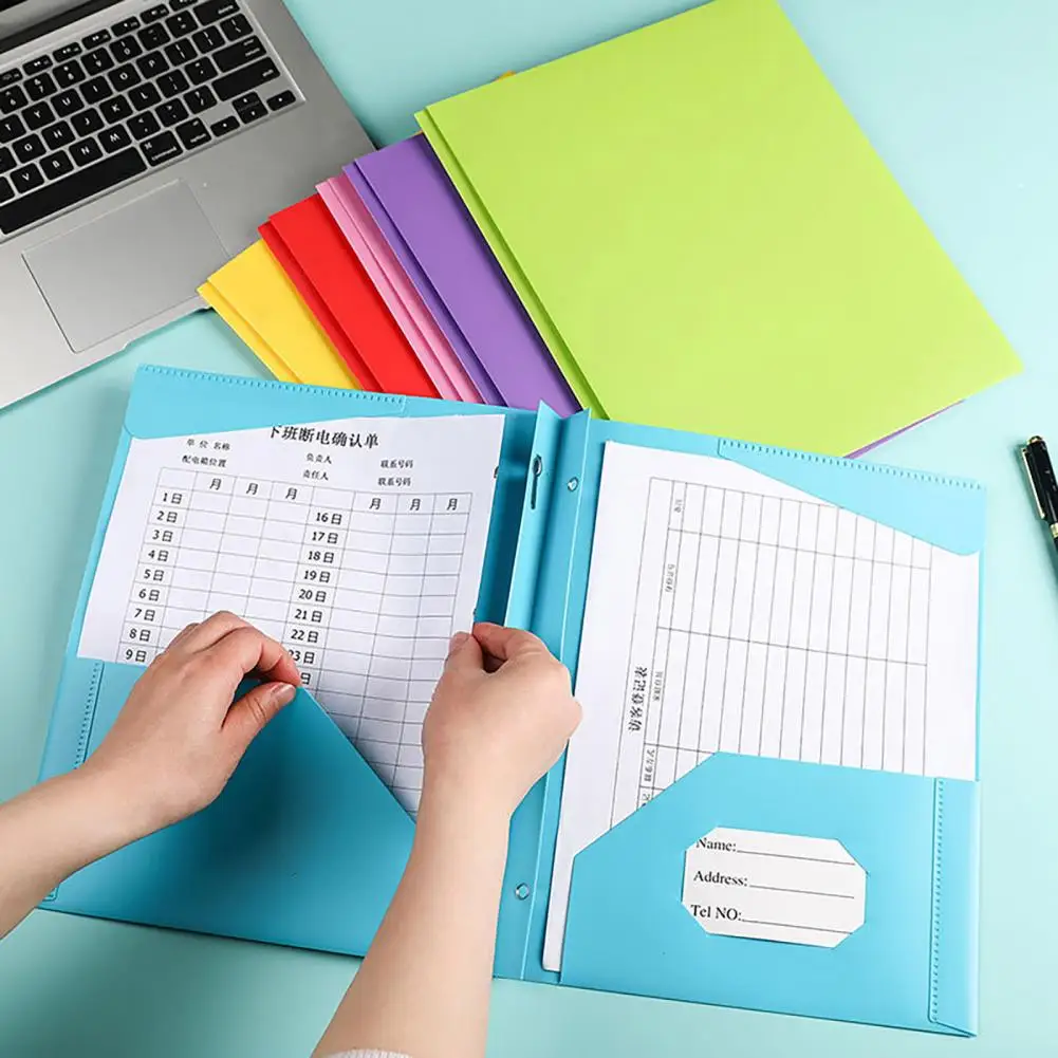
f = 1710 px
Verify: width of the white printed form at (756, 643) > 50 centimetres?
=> nope
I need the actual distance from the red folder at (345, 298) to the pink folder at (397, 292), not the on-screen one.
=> approx. 3.0 centimetres
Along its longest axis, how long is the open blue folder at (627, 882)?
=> approx. 46.4 centimetres
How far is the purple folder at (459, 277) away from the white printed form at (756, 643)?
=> approx. 26.2 centimetres
